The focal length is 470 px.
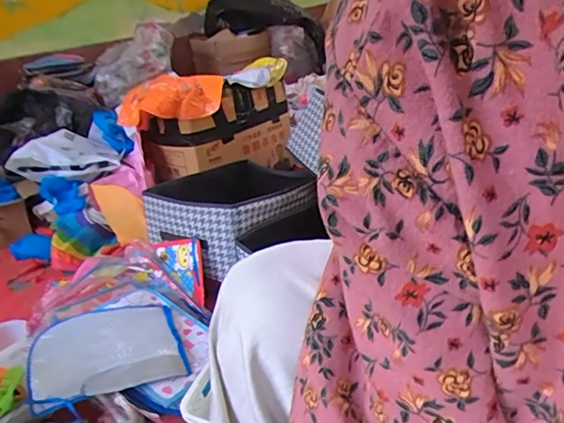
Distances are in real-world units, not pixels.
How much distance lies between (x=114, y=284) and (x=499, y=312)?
1009 mm

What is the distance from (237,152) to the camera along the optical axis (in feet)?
4.91

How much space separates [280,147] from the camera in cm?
165.0

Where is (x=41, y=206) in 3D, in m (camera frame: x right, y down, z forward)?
(-0.754, -0.016, 1.480)

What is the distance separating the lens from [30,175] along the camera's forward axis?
1.53 metres

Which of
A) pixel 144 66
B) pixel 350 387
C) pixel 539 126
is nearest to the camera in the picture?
pixel 539 126

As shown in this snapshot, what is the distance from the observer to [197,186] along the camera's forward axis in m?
1.29

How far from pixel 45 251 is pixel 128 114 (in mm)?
488

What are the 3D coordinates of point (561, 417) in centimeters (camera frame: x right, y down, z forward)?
(11.5, 8.5, 19.5)

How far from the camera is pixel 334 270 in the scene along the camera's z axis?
11.74 inches

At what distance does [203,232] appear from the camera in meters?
1.05

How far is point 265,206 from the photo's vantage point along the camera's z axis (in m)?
1.08

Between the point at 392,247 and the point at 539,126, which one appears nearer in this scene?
the point at 539,126

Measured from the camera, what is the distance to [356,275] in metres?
0.21

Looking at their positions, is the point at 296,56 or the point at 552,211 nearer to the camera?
the point at 552,211

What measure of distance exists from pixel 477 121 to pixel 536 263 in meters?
0.06

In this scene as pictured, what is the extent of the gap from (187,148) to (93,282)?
20.75 inches

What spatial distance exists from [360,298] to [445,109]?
0.384ft

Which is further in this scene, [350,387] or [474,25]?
[350,387]

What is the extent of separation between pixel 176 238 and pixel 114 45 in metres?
1.89

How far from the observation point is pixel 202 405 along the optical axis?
2.424 feet

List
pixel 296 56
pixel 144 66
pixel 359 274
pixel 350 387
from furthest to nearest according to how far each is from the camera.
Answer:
pixel 296 56
pixel 144 66
pixel 350 387
pixel 359 274

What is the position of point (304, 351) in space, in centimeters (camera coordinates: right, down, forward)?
(1.4, 8.8, 29.7)
